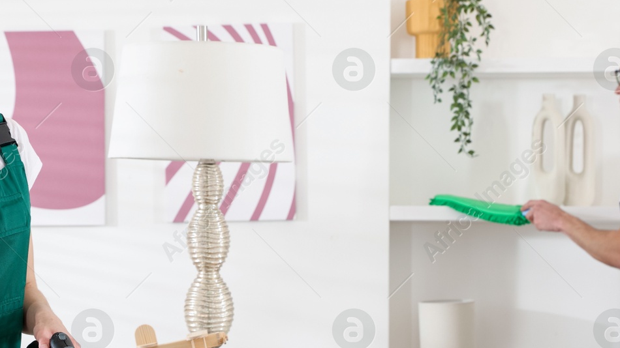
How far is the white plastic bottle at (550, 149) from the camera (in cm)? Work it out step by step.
Edges: (550, 94), (548, 201)
Physical size ~ 39.4 cm
Size in pixels = sqrt((550 - 548)**2 + (201 - 94)**2) = 107 px
Focal length ~ 890 px
Depth = focal length * physical size / size in pixels = 890 * 39.4 / 107 = 327.7 cm
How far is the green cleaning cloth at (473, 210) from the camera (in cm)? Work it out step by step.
Edges: (429, 202), (526, 217)
Physical size ~ 33.7 cm
Size in pixels = sqrt((526 - 429)**2 + (217 - 202)**2) = 98 px
Depth = focal length * physical size / size in pixels = 890 * 33.7 / 98 = 306.1 cm
